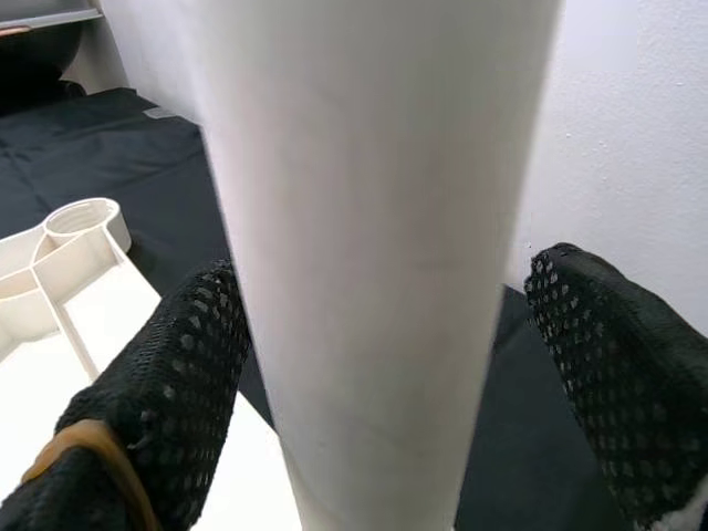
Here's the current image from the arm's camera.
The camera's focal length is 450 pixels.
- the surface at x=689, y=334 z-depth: 62 mm
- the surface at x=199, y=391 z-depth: 66 mm
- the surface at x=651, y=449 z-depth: 62 mm
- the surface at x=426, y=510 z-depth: 84 mm
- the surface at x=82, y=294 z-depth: 353 mm
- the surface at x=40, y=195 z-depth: 546 mm
